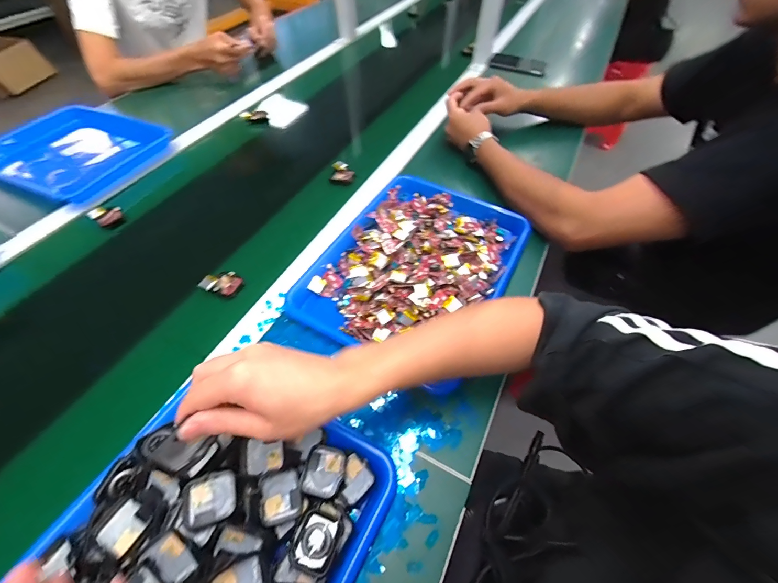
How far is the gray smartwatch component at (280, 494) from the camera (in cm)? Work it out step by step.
Opposite edges: (279, 471), (279, 525)
Actual size ≈ 5.0 cm
Size in pixels = 525 − 471 = 54 px
Focal length ≈ 330 px
Depth = focal length × actual size ÷ size in pixels = 330 × 5.0 ÷ 54 = 30.6 cm
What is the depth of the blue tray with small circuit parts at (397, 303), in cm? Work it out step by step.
Opposite edges: (482, 200), (343, 346)
Actual size ≈ 29.0 cm
Size in pixels = √((482 − 343)² + (346 − 200)²) = 202 px
Depth = focal length × actual size ÷ size in pixels = 330 × 29.0 ÷ 202 = 47.4 cm
